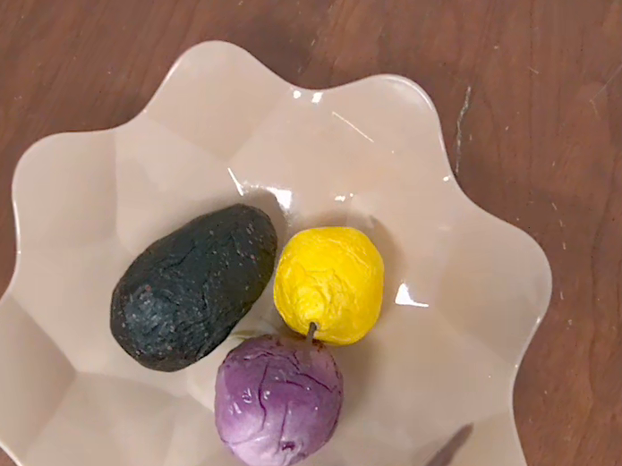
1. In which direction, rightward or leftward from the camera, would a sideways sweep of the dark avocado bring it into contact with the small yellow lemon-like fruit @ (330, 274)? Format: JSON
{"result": "rightward"}
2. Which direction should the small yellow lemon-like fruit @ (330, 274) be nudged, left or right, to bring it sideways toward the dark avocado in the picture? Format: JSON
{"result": "left"}
